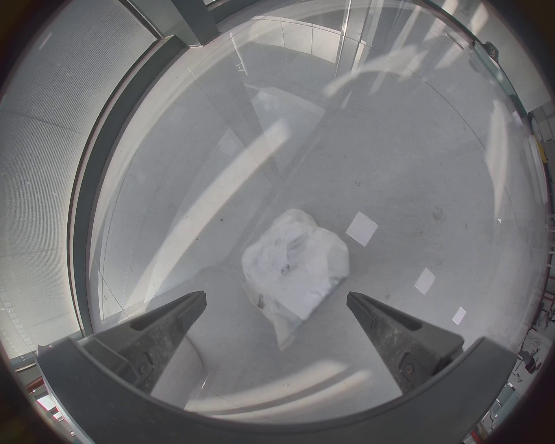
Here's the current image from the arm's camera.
So is the point at <372, 215> further from the camera than 10 centimetres, would you say? (Y/N)
Answer: Y
Could you check if the point at <182, 236> is closer to the camera than 50 centimetres? (Y/N)
Answer: Y
How far from the camera would you say the point at <358, 265> is? No need to be exact. Say it as you would aloud.
Answer: seventeen centimetres
How far apart, point to point, are the point at <397, 157> and the point at <182, 236>? No need to be exact. Say it as you would aloud.
Answer: thirty-two centimetres
So how far away from us is the point at <397, 157> in this picture? No need to be exact. Say it as you would aloud.
Answer: sixteen centimetres
Need depth of the point at <342, 221> from the camera. No need to be exact. Say it as you would aloud.
Answer: seventeen centimetres
What's the range from the camera to the point at <237, 238>? No need to be exact. Say it as you would aloud.
Answer: nineteen centimetres
Distance of the point at <342, 221> relative to the point at <358, 265>? No need to be exact. Say it as you would aloud.
Answer: six centimetres
